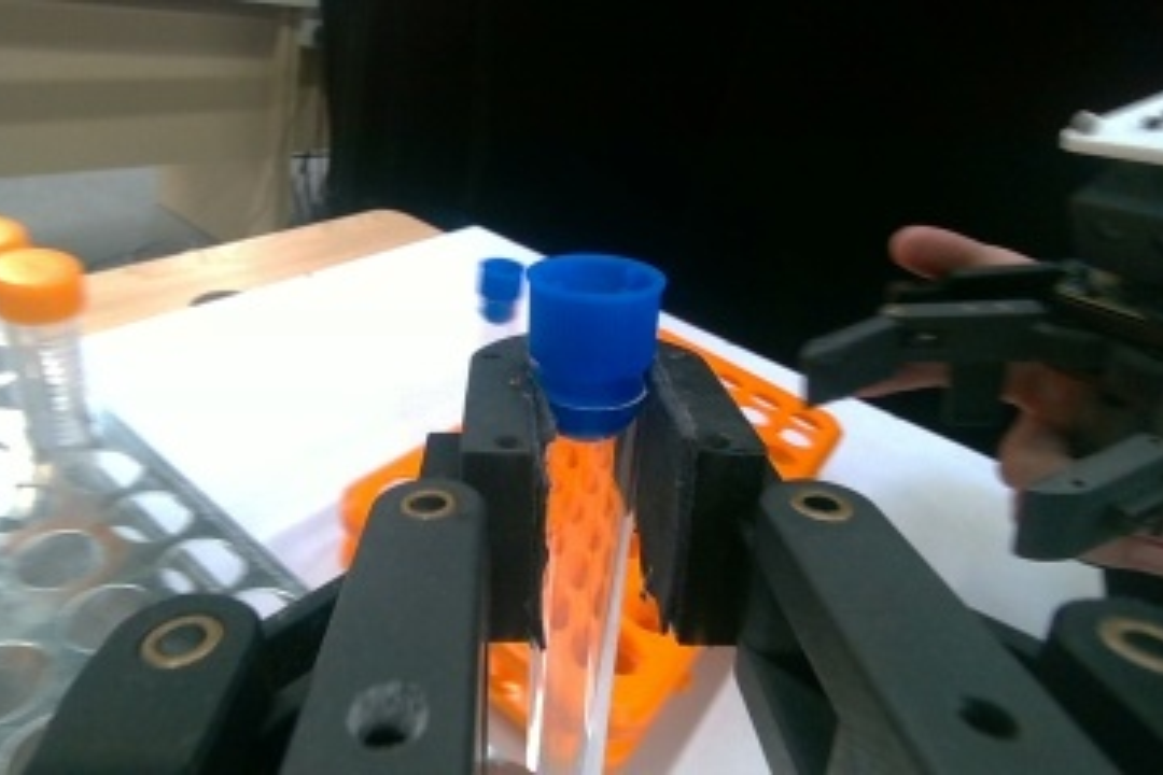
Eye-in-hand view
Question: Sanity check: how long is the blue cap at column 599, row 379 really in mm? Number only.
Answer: 27

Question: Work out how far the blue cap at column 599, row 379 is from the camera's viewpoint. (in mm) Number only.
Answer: 92

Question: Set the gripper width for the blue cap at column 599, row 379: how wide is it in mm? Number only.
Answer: 16

